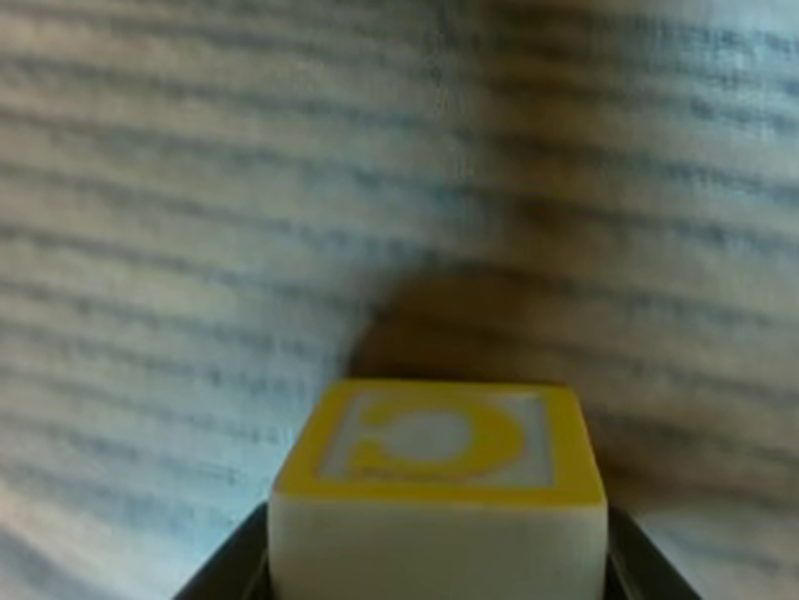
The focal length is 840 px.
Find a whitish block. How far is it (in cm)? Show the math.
Location: (438, 518)
Opposite edges: (270, 546), (606, 546)
Apparent span = 606 - 270 = 336 px
True span: about 3.0 cm
Distance = focal length * true span / apparent span = 840 * 3.0 / 336 = 7.5 cm
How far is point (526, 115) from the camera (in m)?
0.09
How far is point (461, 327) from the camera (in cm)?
10.0
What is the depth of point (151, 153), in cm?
10.0
